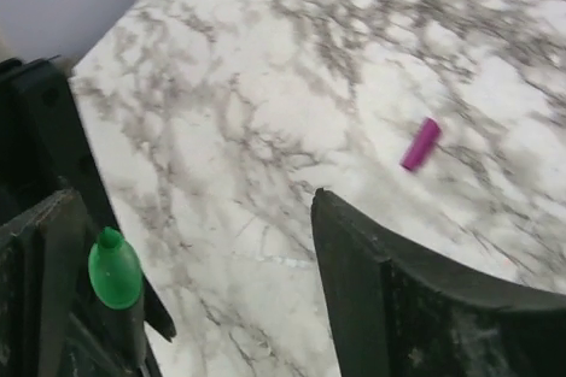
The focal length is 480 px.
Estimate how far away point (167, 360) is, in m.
0.413
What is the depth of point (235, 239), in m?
0.424
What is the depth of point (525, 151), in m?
0.321
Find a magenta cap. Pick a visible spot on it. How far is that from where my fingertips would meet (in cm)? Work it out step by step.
Where the fingertips would meet: pixel (196, 202), depth ~ 14.9 cm
Magenta cap: pixel (421, 143), depth ~ 35.3 cm
Ahead = object depth - fingertip depth = 35.3 - 14.9 = 20.4 cm
Right of the fingertips ~ 16.1 cm
Down from the fingertips ~ -1.7 cm
Distance = sqrt(ahead**2 + right**2 + down**2) = sqrt(20.4**2 + 16.1**2 + (-1.7)**2) = 26.0 cm
